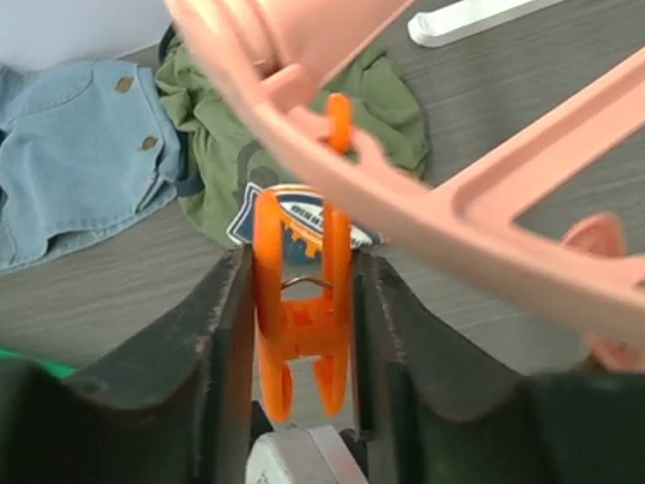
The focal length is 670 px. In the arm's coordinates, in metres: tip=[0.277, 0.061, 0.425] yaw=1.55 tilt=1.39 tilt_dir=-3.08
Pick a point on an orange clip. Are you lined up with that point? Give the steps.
Orange clip: at (295, 328)
Going straight down, the gripper lands at: (310, 271)
Error right in the image ≈ -0.003 m
Error up in the image ≈ -0.013 m
Image right, in the arm's axes = (cos(yaw), sin(yaw)) = (cos(1.55), sin(1.55)) = (0.021, 1.000)
Image up, in the arm's axes = (-sin(yaw), cos(yaw)) = (-1.000, 0.021)
Move = error right · image right + error up · image up = -0.003 · (0.021, 1.000) + (-0.013) · (-1.000, 0.021) = (0.013, -0.003) m
Goal = tip + move = (0.277, 0.061) + (0.013, -0.003) = (0.290, 0.058) m
Length of the move = √(0.013² + (-0.003)²) = 0.013 m
Lined up (within 0.02 m)? 0.013 < 0.02, so yes
